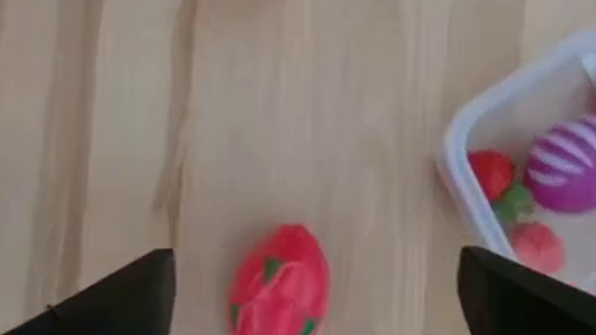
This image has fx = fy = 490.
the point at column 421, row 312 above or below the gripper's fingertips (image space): Below
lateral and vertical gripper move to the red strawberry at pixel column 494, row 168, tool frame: Right 105 millimeters / down 25 millimeters
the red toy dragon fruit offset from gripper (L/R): Left 5 millimeters
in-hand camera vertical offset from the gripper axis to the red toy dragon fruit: Down 63 millimeters
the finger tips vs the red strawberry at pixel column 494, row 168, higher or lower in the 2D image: Lower
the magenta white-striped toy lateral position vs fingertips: Right 145 millimeters
